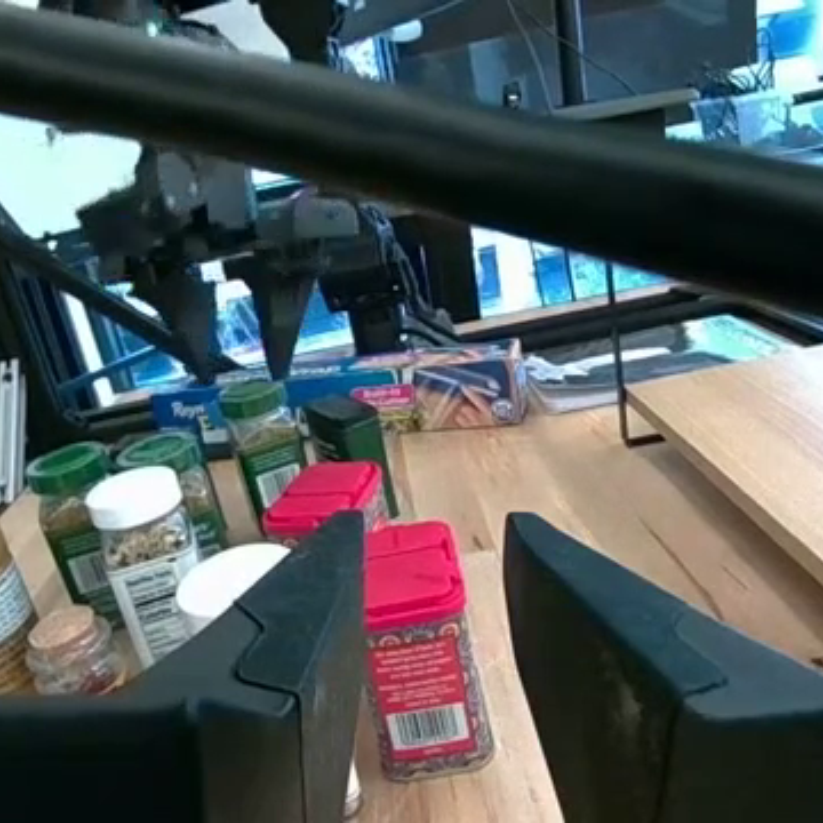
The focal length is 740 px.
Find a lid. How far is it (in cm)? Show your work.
Position in the image: (133, 499)
Opposite edges: (89, 513), (178, 483)
Size in the image = sqrt((178 - 89)^2 + (513 - 483)^2) = 94 px
Real size ≈ 4.2 cm
Distance = focal length * real size / size in the image = 740 * 4.2 / 94 = 33.1 cm
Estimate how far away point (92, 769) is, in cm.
3.5
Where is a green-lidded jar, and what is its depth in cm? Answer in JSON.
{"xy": [168, 449], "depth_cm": 46.4}
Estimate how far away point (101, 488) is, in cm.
36.0
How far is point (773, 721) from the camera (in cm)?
4.6
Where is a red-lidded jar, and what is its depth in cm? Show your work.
Position in the image: (428, 700)
Opposite edges: (398, 524), (442, 774)
Size in the image = sqrt((442 - 398)^2 + (774 - 524)^2) = 254 px
Real size ≈ 10.0 cm
Distance = focal length * real size / size in the image = 740 * 10.0 / 254 = 29.1 cm
